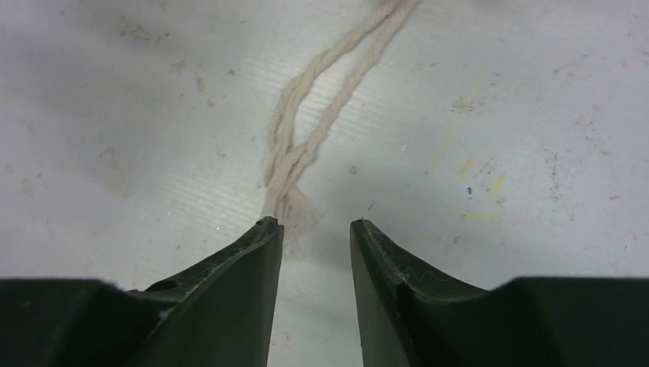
<question>From where this photo was taken, how far away is the spot at pixel x=253, y=55, in mm? Format: JSON</question>
<answer>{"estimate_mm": 199}</answer>
<question>So how far away from us is the spot at pixel x=60, y=82 in this picture, in mm? Format: JSON</question>
<answer>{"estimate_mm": 206}</answer>
<question>distance from the spot at pixel x=253, y=55 to the spot at pixel x=354, y=315, in mm? Format: JSON</question>
<answer>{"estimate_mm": 174}</answer>
<question>The spot at pixel x=454, y=239 is how far from the camera, in mm? Format: JSON</question>
<answer>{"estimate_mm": 205}</answer>
<question>Depth reading at the spot at pixel x=354, y=315, in mm? Format: JSON</question>
<answer>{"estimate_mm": 213}</answer>
<question>Tell me how far it is between the spot at pixel x=454, y=239 and the spot at pixel x=194, y=186. Answer in mm. Format: JSON</question>
<answer>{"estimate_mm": 166}</answer>
